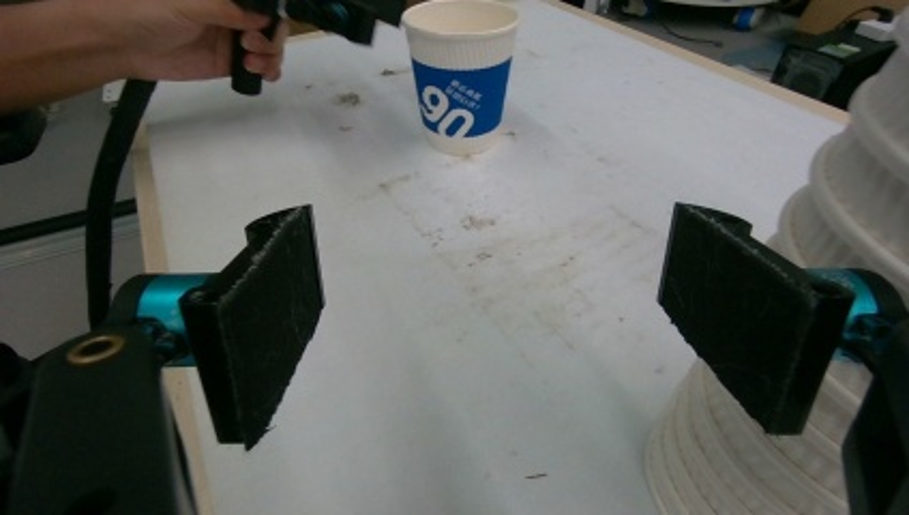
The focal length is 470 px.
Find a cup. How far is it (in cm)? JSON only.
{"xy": [481, 35], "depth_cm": 28.7}
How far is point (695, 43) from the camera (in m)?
2.347
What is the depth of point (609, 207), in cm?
30.6
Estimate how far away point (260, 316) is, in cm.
8.1
